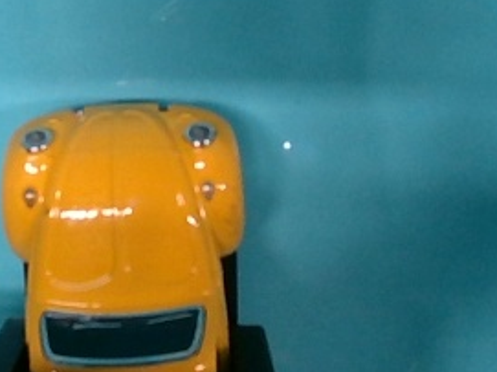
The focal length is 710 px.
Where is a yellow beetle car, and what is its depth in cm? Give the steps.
Location: (121, 193)
Endpoints: (26, 327), (230, 327)
Size in pixels = 230 − 26 = 204 px
Physical size ≈ 3.9 cm
Depth = focal length × physical size ÷ size in pixels = 710 × 3.9 ÷ 204 = 13.6 cm
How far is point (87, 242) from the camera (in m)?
0.13
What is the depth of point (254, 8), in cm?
15.9
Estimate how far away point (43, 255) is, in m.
0.14
